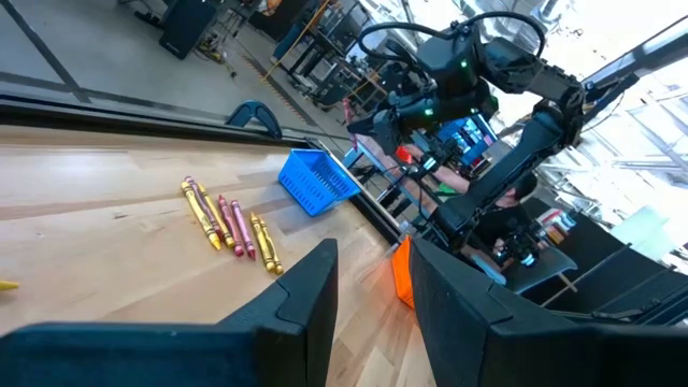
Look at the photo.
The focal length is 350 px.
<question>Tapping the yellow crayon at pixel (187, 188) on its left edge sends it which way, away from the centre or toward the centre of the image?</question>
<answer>Toward the centre</answer>
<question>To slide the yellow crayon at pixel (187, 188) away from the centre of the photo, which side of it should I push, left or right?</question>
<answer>Right</answer>
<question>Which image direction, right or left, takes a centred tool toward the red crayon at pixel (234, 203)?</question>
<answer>Left</answer>
